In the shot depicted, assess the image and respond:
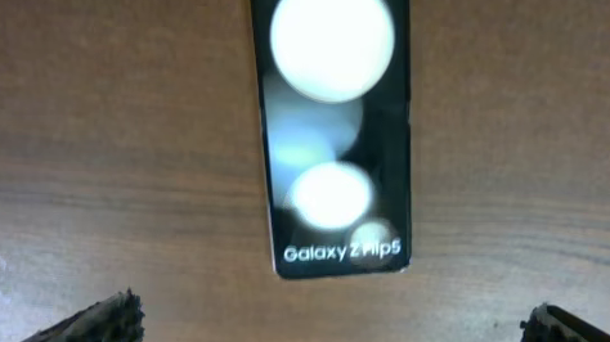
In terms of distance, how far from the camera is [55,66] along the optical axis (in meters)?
0.202

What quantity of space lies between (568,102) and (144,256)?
22.9 cm

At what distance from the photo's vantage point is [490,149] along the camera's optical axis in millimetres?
205

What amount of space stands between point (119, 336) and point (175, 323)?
0.150m

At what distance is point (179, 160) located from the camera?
21.0cm

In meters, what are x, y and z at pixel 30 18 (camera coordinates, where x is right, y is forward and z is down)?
(-0.123, 0.198, -0.068)

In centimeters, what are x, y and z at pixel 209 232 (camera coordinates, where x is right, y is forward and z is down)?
(-4.8, 21.7, 3.1)

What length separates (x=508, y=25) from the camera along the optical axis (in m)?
0.193

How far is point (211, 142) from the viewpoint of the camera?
0.208 m

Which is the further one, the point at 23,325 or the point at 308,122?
the point at 23,325

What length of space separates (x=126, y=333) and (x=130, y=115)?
0.449 feet

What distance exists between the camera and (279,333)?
0.750 feet

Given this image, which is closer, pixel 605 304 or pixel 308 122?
pixel 308 122

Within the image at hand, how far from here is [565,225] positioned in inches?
8.37

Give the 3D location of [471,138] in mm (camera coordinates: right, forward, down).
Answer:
(84, 204, -17)

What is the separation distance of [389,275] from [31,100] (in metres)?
0.194

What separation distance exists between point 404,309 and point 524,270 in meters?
0.069

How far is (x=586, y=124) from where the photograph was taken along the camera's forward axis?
20.1cm

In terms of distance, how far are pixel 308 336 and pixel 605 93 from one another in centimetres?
20.1

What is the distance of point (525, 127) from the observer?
20.2 centimetres
